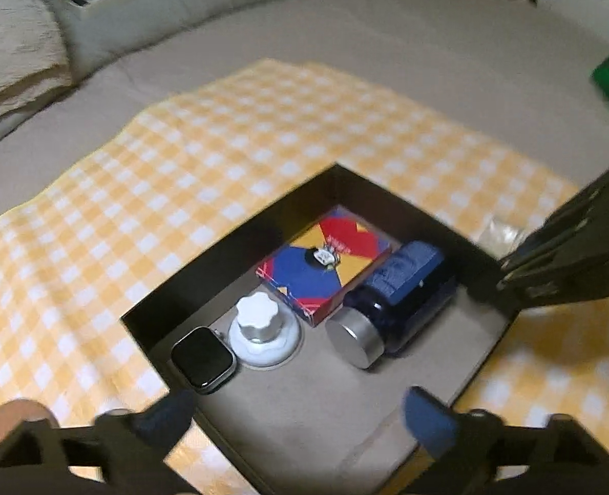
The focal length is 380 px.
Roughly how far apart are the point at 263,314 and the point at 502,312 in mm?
169

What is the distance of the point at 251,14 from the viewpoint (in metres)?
0.825

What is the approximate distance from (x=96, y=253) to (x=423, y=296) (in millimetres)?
307

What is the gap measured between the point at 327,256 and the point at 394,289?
0.244 ft

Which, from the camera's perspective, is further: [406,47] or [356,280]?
[406,47]

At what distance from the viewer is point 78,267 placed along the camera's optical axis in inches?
13.20

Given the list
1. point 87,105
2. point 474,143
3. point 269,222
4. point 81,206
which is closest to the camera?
point 269,222

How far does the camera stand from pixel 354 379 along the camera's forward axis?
0.249m

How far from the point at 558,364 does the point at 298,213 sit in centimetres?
23.9

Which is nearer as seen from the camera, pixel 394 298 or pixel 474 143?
pixel 394 298

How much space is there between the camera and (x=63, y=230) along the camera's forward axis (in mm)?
371

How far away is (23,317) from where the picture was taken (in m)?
0.292

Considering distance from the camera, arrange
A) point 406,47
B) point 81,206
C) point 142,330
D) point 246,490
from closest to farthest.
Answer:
point 246,490 < point 142,330 < point 81,206 < point 406,47

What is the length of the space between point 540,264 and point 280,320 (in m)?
0.168

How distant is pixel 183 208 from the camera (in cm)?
37.3

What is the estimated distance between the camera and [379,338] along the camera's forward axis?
0.226 metres

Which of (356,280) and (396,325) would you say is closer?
(396,325)

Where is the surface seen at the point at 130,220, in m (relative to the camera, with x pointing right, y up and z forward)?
(-0.180, 0.033, 0.369)

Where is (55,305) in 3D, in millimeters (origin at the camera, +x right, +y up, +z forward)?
(-231, -46, 296)

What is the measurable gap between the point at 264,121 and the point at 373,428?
375mm

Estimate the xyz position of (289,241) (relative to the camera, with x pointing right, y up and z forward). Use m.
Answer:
(-0.012, 0.005, 0.305)

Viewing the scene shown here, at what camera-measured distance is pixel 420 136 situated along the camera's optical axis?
0.441 m

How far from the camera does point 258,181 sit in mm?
388
